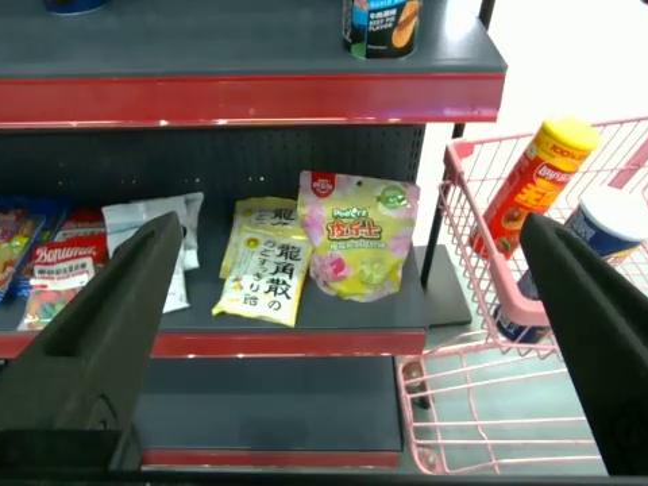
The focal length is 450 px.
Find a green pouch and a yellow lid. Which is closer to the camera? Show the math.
Green pouch: pixel (357, 234), depth ≈ 64.6 cm
Yellow lid: pixel (571, 134), depth ≈ 50.2 cm
Compare the depths: 50.2 < 64.6
Closer to the camera: yellow lid
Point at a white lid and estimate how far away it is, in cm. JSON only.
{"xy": [618, 212], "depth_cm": 41.5}
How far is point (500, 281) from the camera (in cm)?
48.0
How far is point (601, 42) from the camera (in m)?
2.56
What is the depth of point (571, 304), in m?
0.10
